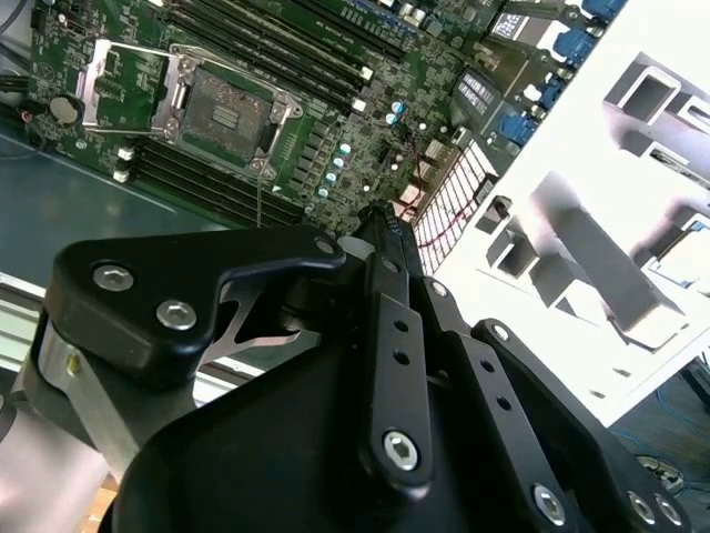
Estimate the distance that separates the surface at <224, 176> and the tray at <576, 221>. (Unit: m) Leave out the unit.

0.299

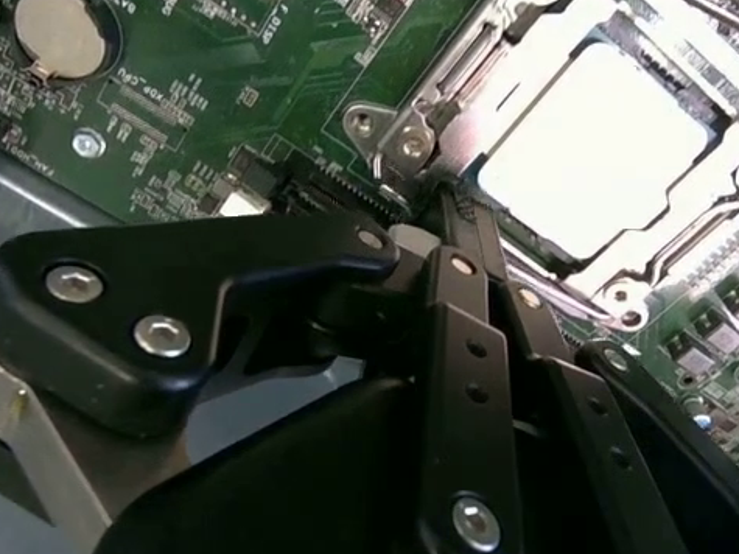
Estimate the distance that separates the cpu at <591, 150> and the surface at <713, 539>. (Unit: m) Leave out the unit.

0.086

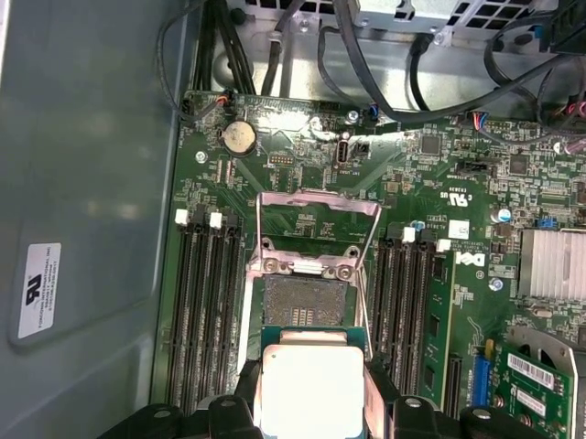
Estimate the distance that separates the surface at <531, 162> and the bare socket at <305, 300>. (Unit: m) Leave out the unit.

0.172

